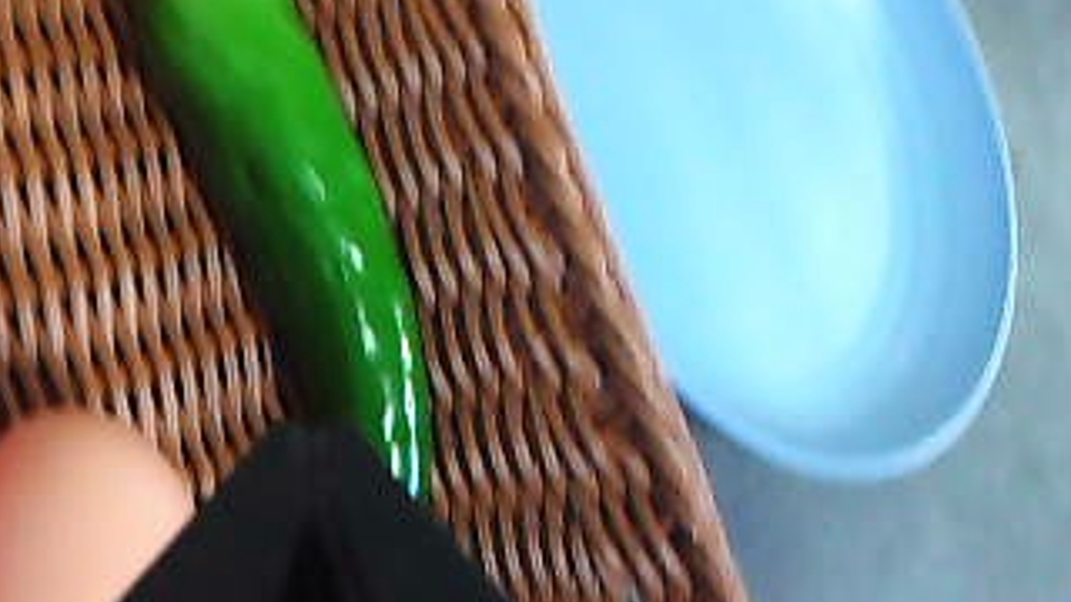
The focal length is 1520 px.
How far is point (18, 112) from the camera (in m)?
0.296
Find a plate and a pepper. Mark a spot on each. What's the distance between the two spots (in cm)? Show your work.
Plate: at (774, 85), depth ≈ 46.0 cm
Pepper: at (225, 35), depth ≈ 29.3 cm
Difference in the image plane ≈ 15.5 cm
Depth difference = 46.0 - 29.3 = 16.7 cm
Straight-line distance = √(difference in the image plane² + depth difference²) = √(15.5² + 16.7²) = 22.8 cm
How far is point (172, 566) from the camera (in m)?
0.098
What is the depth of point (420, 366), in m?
0.298
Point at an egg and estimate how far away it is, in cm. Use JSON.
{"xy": [68, 510], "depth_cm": 24.0}
